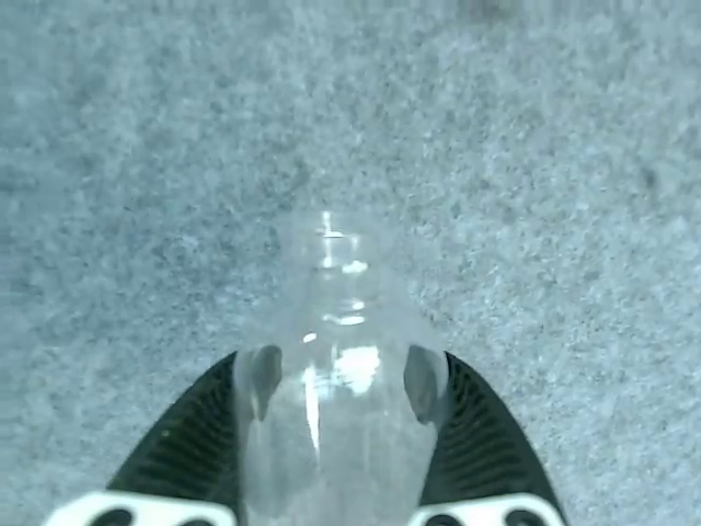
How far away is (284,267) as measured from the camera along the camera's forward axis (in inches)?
5.91

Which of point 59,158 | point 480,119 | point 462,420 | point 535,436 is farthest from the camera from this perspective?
point 535,436

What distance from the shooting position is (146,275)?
146 millimetres

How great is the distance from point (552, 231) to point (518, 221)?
13mm

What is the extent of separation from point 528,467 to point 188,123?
0.12 meters

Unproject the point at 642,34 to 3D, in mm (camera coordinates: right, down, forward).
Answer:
(93, -76, 164)

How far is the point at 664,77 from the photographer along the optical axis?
169mm

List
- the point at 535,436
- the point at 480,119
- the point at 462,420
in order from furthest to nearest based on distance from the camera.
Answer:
the point at 535,436, the point at 480,119, the point at 462,420

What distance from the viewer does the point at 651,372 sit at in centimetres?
18.7

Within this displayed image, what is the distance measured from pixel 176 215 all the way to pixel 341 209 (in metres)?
0.05

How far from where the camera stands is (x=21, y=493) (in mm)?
149

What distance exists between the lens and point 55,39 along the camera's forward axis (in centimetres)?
13.1

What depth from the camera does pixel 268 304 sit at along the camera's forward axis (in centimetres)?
15.2

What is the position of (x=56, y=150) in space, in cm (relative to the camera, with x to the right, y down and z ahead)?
(-8.4, -3.1, 13.6)

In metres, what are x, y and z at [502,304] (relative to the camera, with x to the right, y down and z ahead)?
(0.048, 0.014, 0.171)

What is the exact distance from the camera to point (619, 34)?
6.41 inches

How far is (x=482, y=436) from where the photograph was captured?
0.09 metres

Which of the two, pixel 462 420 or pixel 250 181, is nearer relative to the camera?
pixel 462 420

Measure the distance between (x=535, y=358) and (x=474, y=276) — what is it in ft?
0.13

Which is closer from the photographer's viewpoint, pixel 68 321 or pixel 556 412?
pixel 68 321

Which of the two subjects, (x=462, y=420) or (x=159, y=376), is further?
(x=159, y=376)

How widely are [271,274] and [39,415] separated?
0.08 metres

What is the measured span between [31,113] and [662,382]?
228 millimetres
